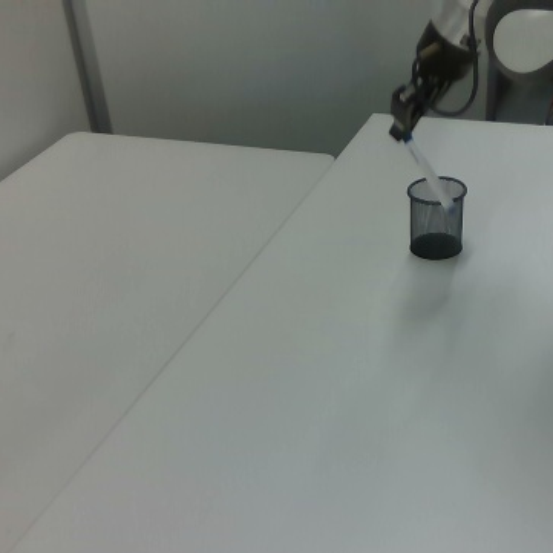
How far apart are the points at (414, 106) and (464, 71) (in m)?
0.088
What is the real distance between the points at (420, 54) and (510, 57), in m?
0.198
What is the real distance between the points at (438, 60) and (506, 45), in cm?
17.3
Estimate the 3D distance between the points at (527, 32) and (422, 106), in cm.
26.3
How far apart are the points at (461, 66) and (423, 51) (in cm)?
5.1
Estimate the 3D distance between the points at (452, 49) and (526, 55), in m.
0.172
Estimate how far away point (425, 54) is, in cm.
115.9
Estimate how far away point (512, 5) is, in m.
0.975
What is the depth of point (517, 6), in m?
0.972
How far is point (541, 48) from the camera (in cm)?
97.5
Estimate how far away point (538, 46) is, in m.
0.975
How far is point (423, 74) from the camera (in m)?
1.173
